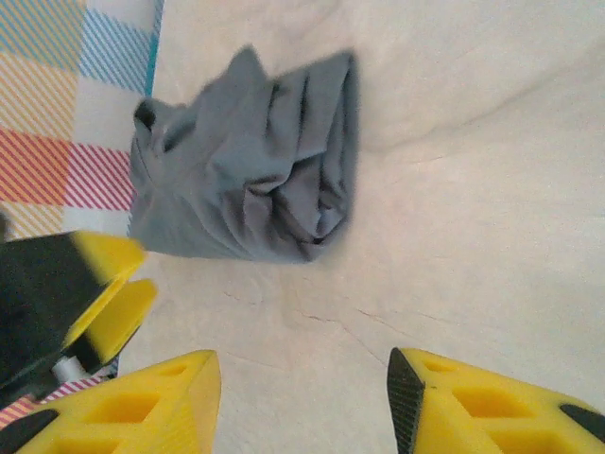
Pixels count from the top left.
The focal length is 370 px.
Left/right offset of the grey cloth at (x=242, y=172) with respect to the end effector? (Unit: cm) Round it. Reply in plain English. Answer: Taken left-right from the claw, the grey cloth at (x=242, y=172) is located 4 centimetres left.
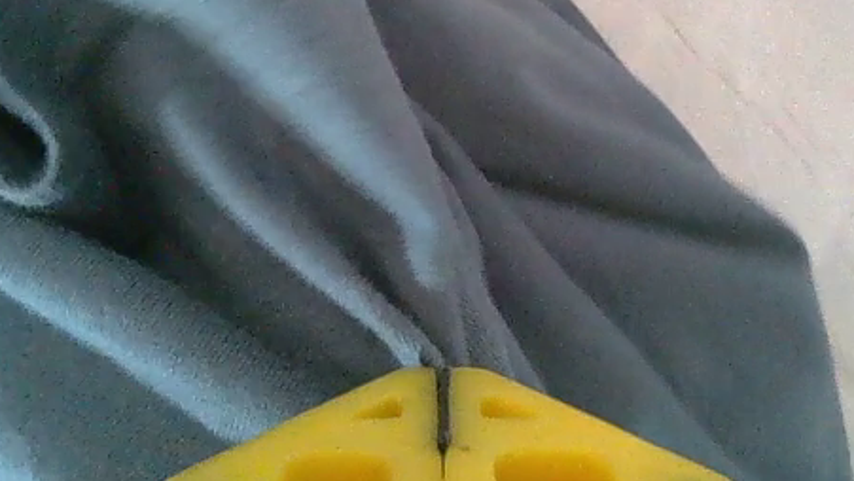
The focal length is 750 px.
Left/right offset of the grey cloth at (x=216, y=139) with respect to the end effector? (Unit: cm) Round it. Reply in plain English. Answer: Taken left-right from the claw, the grey cloth at (x=216, y=139) is located 4 centimetres left.
